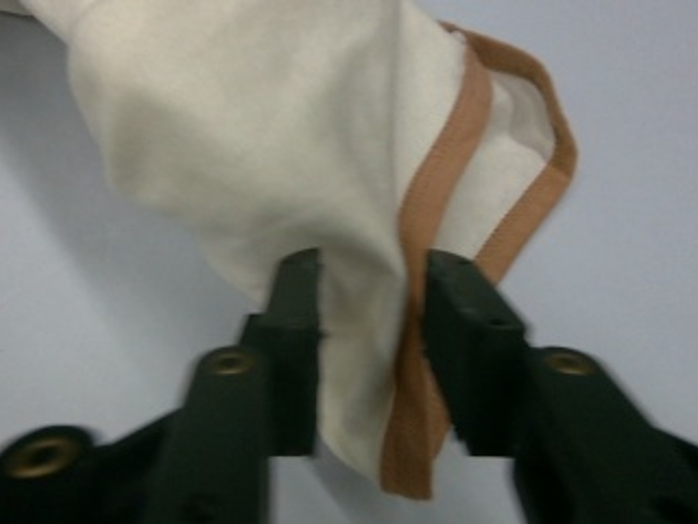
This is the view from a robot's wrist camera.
**Of the surface at (616, 188) and the cloth at (289, 132), which is a longer way from the camera?**
The surface at (616, 188)

**If I'm looking through this camera, how far away is the surface at (690, 470)? Roughly is fine.**
Approximately 0.05 meters

**I'd like to know the distance between the cloth at (289, 132) and the surface at (690, 470). Roughly is fine.**
Approximately 0.08 meters

**Compared with the surface at (675, 79), is the surface at (563, 215) farther from the camera?**
No

**Judging from the image, how far is the surface at (616, 188) from the surface at (278, 132)? Roughly is fine.**
Approximately 0.14 meters

